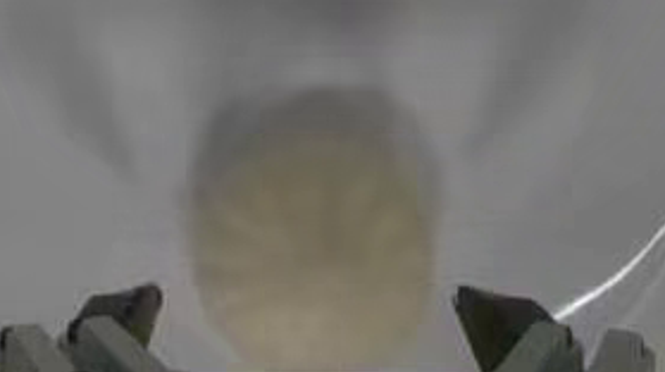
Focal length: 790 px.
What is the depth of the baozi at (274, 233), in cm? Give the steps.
Real span ≈ 8.5 cm
Endpoints: (191, 233), (430, 233)
Span in pixels = 430 - 191 = 239 px
Distance from the camera = focal length * real span / span in pixels = 790 * 8.5 / 239 = 28.1 cm
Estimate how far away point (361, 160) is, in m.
0.279
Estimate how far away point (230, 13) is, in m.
0.266
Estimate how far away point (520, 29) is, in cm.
28.8
